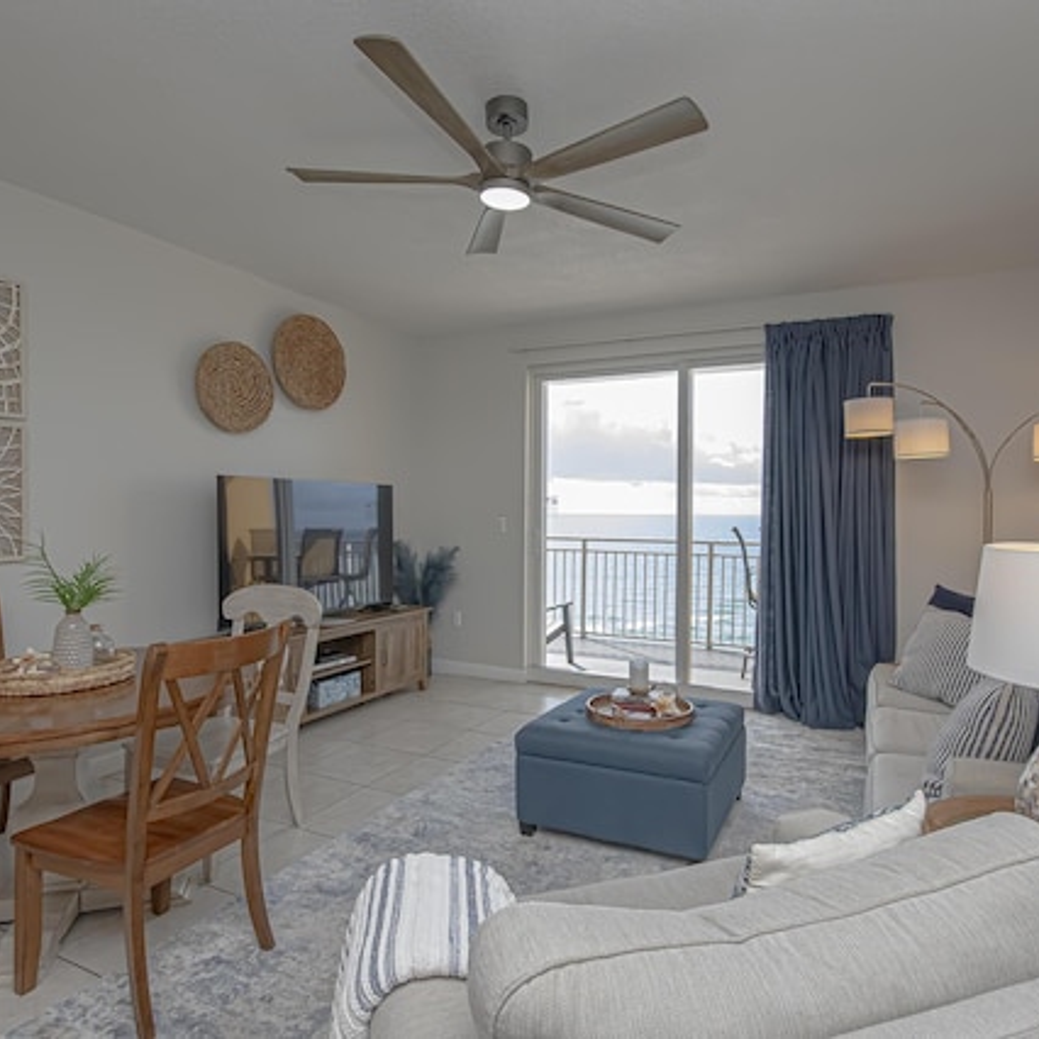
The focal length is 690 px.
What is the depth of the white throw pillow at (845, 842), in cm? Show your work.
Edges: (743, 873), (926, 811)
Physical size ≈ 29.5 cm
Size in the image = sqrt((926 - 743)^2 + (873 - 811)^2) = 193 px
Depth = focal length * physical size / size in the image = 690 * 29.5 / 193 = 105.5 cm
